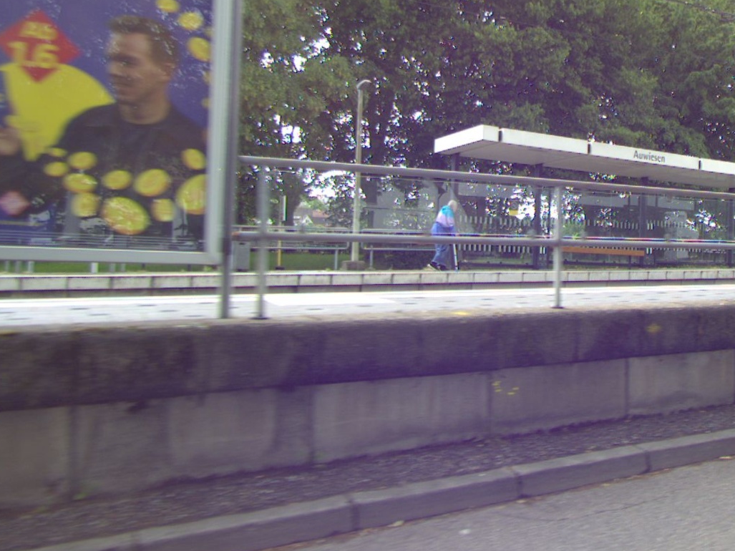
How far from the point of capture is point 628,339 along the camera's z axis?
4940mm

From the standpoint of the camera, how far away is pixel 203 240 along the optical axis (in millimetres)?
4096

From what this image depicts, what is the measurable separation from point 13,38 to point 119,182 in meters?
0.80

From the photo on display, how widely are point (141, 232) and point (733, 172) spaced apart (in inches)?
714

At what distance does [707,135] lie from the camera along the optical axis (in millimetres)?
31752

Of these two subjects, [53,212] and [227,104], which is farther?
[227,104]

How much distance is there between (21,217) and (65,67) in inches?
29.4

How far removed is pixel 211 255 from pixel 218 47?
1136mm

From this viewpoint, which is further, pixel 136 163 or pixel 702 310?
pixel 702 310

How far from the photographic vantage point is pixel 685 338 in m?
5.16

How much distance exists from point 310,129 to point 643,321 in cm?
2344

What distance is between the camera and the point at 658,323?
505cm

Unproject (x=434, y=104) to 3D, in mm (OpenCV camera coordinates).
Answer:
(2590, -6324, 26990)

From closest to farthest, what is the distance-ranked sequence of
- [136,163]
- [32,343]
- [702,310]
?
1. [32,343]
2. [136,163]
3. [702,310]

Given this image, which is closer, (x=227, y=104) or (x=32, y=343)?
(x=32, y=343)

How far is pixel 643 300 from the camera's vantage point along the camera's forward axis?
5.07 meters

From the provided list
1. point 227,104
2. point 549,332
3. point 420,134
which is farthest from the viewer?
point 420,134

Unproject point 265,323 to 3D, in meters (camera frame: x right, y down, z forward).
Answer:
(-0.54, 0.25, 4.03)

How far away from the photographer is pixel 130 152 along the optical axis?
3961 mm

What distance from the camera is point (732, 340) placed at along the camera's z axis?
528 cm

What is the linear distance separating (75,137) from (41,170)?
221mm

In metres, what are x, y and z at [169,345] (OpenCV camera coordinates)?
(-0.98, 0.34, 3.85)

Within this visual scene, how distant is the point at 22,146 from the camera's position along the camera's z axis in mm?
3813
